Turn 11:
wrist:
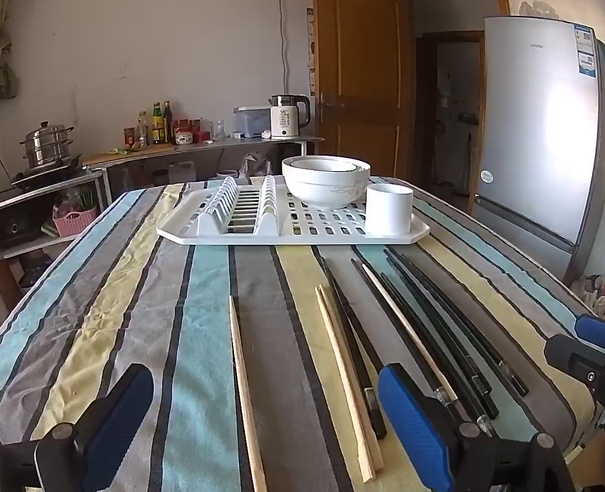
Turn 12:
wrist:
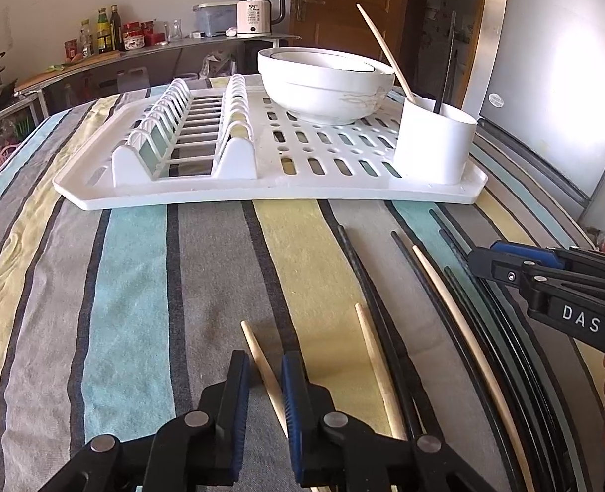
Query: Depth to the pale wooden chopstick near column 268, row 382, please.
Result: about 4.7 inches
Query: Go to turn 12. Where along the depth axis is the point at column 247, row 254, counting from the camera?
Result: about 6.8 inches
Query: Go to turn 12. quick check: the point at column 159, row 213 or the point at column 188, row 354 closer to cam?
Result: the point at column 188, row 354
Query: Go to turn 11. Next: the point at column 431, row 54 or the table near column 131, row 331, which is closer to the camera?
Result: the table near column 131, row 331
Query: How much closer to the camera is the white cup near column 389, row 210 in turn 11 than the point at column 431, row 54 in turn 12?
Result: 96.2 inches
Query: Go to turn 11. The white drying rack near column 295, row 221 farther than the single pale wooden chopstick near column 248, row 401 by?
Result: about 11.3 inches
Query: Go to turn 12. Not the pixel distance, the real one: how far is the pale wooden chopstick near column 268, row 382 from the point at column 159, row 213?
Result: about 5.4 inches
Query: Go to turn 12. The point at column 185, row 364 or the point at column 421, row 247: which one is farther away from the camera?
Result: the point at column 421, row 247
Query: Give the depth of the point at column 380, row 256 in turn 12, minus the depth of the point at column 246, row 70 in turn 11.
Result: -58.3 inches
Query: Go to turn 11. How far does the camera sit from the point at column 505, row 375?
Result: about 7.9 inches
